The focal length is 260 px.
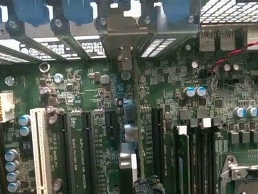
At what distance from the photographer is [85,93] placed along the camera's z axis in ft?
0.76

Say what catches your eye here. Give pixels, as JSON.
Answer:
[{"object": "green motherboard", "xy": [123, 114]}]

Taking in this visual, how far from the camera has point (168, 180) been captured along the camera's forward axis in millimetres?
236

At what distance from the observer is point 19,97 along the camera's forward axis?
0.23m

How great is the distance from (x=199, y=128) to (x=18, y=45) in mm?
157

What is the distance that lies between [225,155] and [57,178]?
0.15m

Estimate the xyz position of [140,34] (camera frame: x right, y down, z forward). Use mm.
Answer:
(6, -30, 128)

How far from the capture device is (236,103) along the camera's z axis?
0.779 ft

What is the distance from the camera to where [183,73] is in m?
0.23

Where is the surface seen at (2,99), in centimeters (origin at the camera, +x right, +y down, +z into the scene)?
(-10.0, 0.3, 20.9)

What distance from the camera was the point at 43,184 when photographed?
0.22 metres

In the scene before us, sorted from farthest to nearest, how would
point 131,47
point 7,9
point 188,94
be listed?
point 188,94 → point 131,47 → point 7,9

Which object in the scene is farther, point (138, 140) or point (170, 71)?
point (170, 71)

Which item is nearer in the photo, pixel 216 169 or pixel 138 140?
pixel 138 140

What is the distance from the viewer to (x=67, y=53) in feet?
0.73

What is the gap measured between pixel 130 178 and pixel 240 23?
0.14 metres

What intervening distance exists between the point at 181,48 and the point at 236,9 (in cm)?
7.1

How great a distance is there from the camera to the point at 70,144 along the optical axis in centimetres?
23.0
